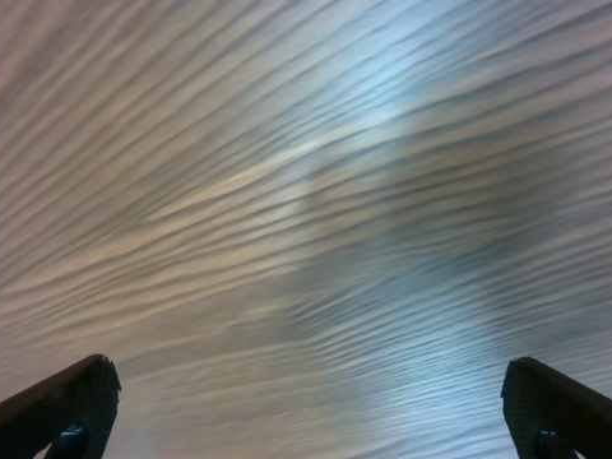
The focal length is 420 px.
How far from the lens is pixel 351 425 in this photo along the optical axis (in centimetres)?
22.7

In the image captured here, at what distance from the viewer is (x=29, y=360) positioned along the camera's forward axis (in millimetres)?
285

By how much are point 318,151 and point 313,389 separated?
129 millimetres

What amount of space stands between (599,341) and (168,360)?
22.5 cm

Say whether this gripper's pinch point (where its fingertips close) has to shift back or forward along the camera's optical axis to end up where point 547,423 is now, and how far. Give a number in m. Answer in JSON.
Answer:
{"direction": "back", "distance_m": 0.017}

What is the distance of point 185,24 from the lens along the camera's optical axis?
0.188 m

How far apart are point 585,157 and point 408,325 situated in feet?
0.343

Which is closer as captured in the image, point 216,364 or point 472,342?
point 472,342

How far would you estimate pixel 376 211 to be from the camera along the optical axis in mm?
189

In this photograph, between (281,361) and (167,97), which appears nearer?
(167,97)

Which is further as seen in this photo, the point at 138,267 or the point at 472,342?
the point at 138,267

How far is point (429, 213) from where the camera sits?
0.183 m

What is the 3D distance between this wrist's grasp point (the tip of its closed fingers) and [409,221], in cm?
10.9

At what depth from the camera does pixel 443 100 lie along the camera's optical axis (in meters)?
0.168

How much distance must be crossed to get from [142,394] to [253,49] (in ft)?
0.717

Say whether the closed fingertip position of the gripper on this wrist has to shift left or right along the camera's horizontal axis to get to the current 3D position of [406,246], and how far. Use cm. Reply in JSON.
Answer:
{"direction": "right", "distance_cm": 4.5}

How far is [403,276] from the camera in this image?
19.4 cm

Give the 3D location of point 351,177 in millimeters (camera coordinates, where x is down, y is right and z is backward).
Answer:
(-23, 21, -188)

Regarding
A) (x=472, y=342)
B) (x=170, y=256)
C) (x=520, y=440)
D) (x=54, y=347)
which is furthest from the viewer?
(x=54, y=347)

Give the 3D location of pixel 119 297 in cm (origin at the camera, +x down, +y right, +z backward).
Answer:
(4.0, -11.1, -24.6)

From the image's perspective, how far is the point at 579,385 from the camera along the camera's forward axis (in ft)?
0.246

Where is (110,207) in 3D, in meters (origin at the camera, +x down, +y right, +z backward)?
(-0.012, -0.108, -0.229)

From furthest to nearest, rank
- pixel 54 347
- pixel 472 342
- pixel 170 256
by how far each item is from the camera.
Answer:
pixel 54 347 > pixel 170 256 > pixel 472 342

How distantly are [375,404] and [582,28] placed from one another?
192mm

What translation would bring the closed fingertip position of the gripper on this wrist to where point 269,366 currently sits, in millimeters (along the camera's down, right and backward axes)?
(42, -21, -135)

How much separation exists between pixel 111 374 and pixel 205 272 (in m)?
0.130

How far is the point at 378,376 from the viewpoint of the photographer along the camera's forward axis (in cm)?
21.3
